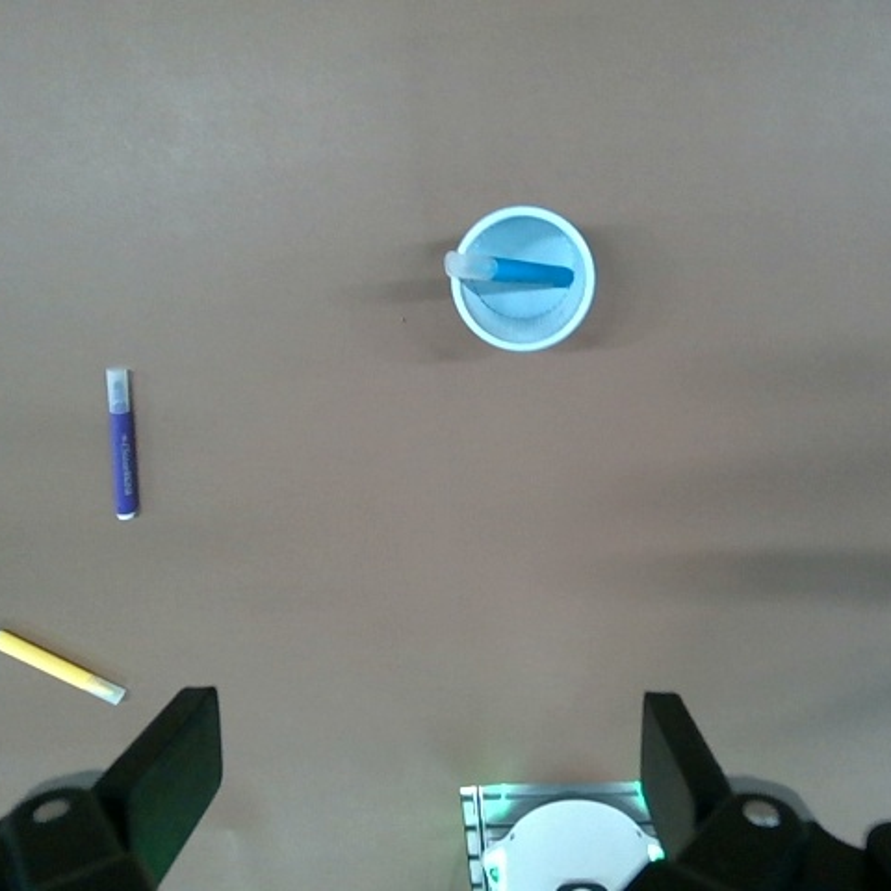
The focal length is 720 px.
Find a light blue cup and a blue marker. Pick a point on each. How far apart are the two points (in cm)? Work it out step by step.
Light blue cup: at (515, 316), depth ~ 55.2 cm
Blue marker: at (116, 375), depth ~ 58.1 cm
Difference in the image plane ~ 32.6 cm
Depth difference = 58.1 - 55.2 = 2.9 cm
Straight-line distance = sqrt(difference in the image plane**2 + depth difference**2) = sqrt(32.6**2 + 2.9**2) = 32.7 cm
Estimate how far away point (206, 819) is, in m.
0.737
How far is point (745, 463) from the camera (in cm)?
58.6
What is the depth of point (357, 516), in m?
0.618
